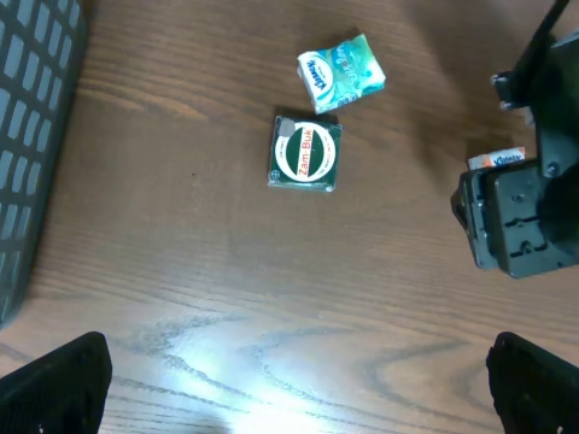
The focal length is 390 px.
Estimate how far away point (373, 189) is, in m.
0.39
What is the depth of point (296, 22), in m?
0.39
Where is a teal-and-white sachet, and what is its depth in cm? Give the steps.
Location: (343, 72)
Endpoints: (306, 86), (374, 57)
Size in the image = √((374 − 306)² + (86 − 57)²) = 74 px
True size ≈ 6.9 cm
Depth = focal length × true size / size in the image = 390 × 6.9 / 74 = 36.4 cm
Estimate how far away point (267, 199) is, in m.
0.38
